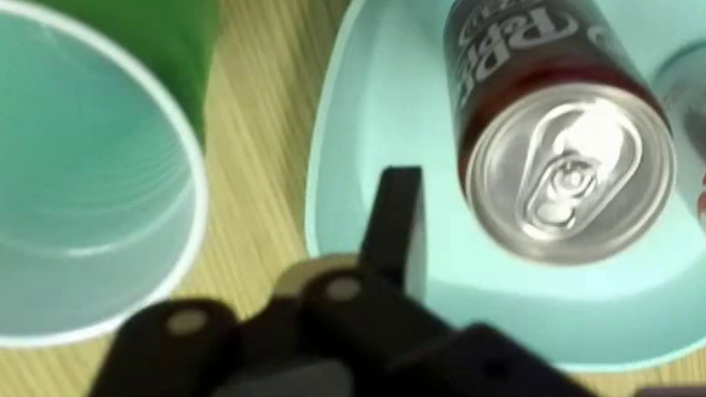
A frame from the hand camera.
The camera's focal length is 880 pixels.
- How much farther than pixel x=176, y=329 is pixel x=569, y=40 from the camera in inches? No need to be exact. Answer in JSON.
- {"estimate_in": 5}
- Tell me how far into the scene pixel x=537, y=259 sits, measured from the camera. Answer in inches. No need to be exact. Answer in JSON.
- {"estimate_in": 9}
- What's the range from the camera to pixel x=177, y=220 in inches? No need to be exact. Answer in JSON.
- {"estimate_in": 9}
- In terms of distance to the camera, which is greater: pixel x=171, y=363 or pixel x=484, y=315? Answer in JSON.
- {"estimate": "pixel x=484, y=315"}
